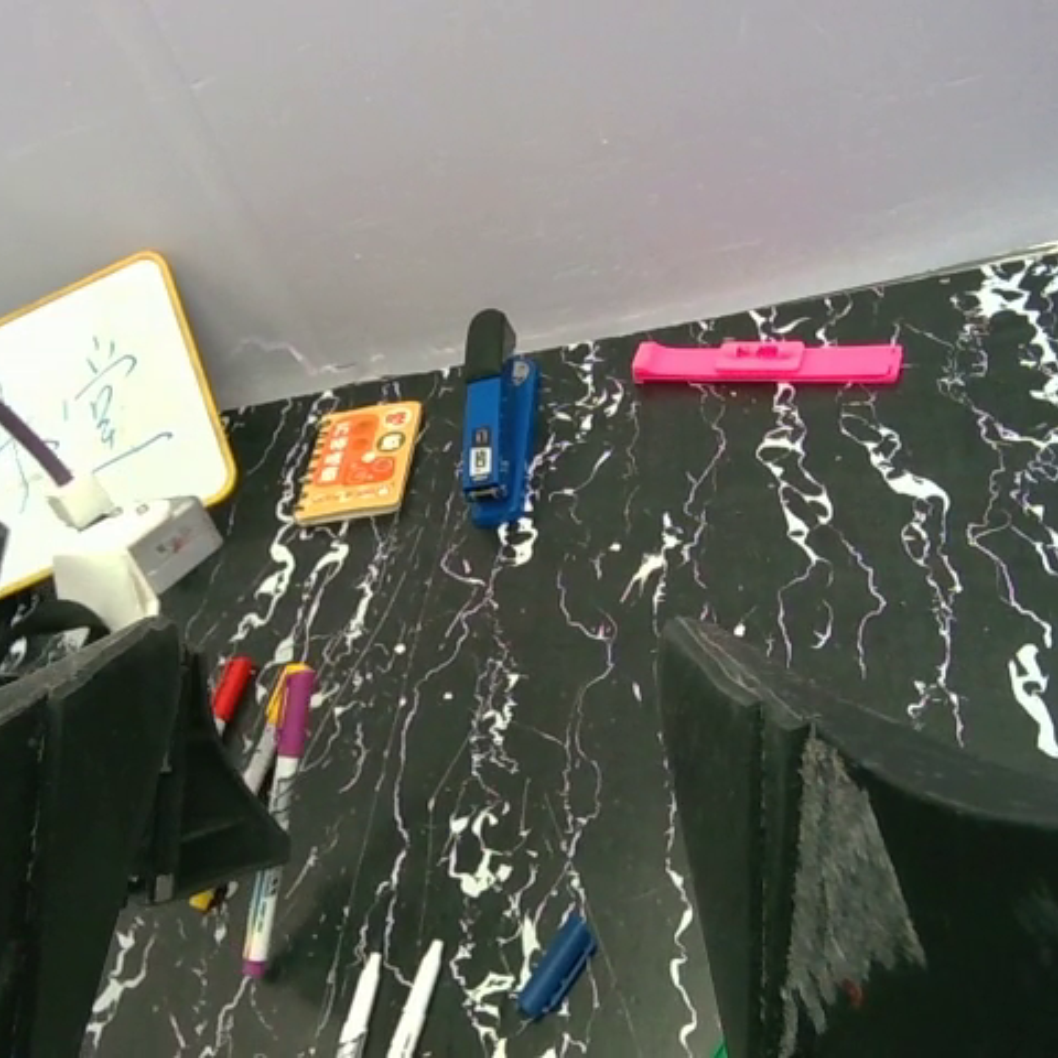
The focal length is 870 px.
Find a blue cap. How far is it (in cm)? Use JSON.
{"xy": [574, 946], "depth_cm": 35.3}
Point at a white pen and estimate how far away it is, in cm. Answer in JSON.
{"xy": [415, 1008], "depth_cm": 36.0}
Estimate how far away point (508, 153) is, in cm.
55.4
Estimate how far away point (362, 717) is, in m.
0.479
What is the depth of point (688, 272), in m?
0.591
